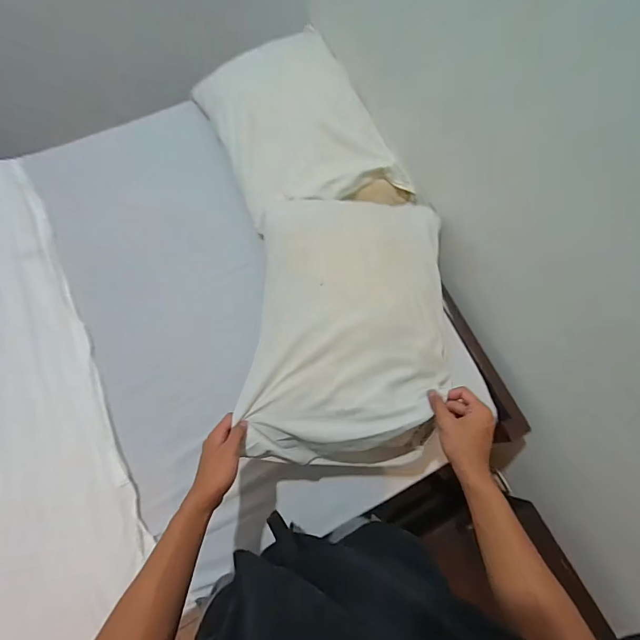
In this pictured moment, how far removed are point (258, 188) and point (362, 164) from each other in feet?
0.842

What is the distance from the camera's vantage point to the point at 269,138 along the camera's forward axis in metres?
0.897

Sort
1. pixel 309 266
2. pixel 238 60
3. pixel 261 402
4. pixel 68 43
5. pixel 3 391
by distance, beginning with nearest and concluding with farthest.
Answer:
pixel 261 402 < pixel 309 266 < pixel 3 391 < pixel 238 60 < pixel 68 43

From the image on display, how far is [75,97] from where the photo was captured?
122.4cm

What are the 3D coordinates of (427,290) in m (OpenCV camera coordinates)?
(0.213, -0.058, 0.730)

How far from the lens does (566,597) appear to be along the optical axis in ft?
1.306

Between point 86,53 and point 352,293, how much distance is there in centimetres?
124.3

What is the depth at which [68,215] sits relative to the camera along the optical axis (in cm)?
96.5

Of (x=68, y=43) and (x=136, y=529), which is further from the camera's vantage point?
(x=68, y=43)

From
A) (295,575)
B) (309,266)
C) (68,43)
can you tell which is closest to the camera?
(295,575)

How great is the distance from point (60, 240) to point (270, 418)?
76.1cm

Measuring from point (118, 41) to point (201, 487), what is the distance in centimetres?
142.3

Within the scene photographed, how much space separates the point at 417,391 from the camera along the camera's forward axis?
2.003 feet

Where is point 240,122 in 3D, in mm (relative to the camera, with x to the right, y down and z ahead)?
(-199, -496, 928)

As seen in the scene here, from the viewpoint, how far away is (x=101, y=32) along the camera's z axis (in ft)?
3.846

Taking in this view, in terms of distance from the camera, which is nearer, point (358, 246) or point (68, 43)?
point (358, 246)

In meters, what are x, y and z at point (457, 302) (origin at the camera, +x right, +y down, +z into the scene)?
(0.340, -0.044, 0.913)

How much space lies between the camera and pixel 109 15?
1.157m

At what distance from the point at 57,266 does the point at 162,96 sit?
2.627ft

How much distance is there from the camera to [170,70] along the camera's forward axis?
4.287 ft

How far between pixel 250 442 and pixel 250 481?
0.193 m

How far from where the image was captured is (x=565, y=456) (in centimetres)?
72.3

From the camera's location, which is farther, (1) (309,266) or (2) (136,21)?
(2) (136,21)
